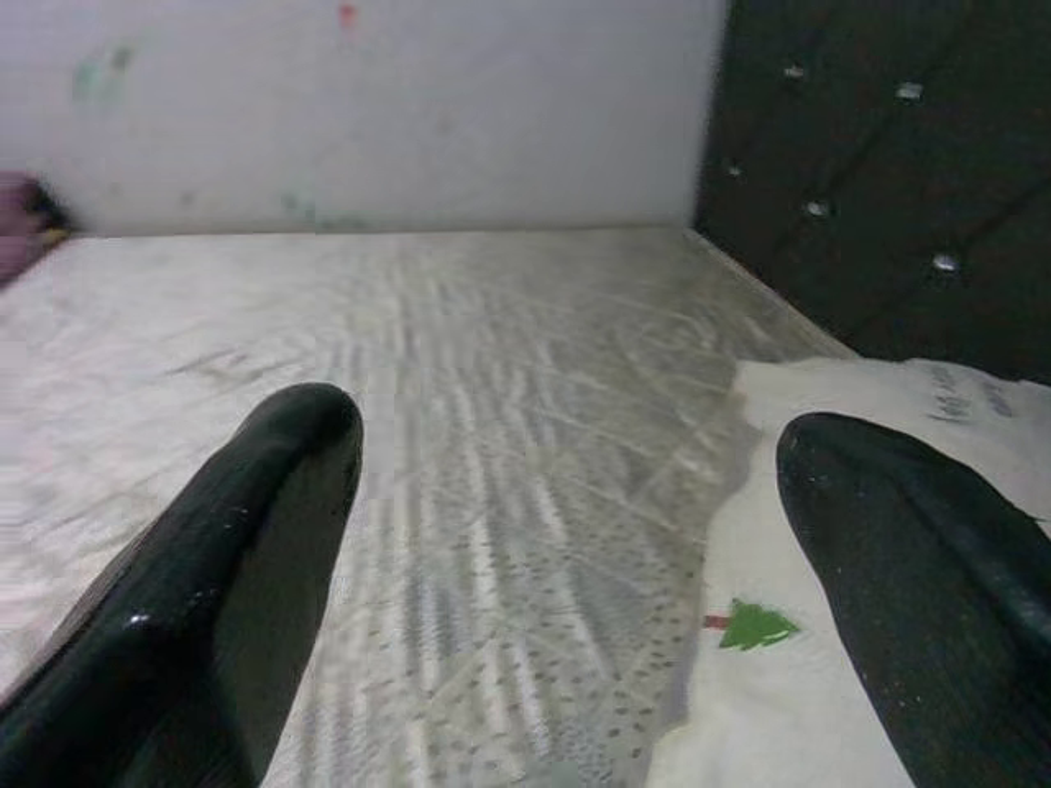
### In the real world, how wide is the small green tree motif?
3.6 cm

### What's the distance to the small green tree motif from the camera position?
39.6 cm

